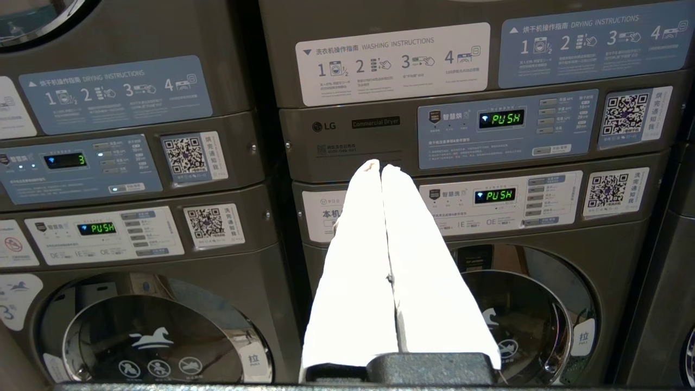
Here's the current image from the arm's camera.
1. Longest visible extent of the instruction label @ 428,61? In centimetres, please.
around 28.6 cm
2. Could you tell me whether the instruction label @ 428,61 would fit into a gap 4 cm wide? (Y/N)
N
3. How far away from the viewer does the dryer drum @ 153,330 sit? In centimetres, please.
around 80.8 cm
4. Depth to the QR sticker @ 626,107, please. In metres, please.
around 0.562 m
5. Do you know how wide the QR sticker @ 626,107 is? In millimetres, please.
around 66 mm
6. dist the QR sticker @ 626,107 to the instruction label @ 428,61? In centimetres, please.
around 33.3 cm
